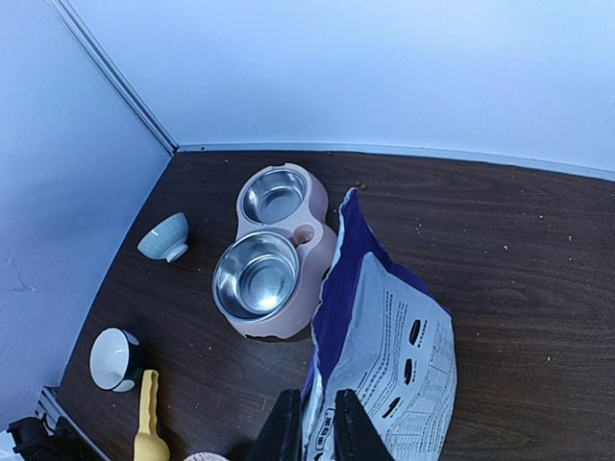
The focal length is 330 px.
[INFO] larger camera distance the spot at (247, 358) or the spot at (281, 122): spot at (281, 122)
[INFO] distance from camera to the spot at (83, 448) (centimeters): 42
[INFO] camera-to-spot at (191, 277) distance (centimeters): 56
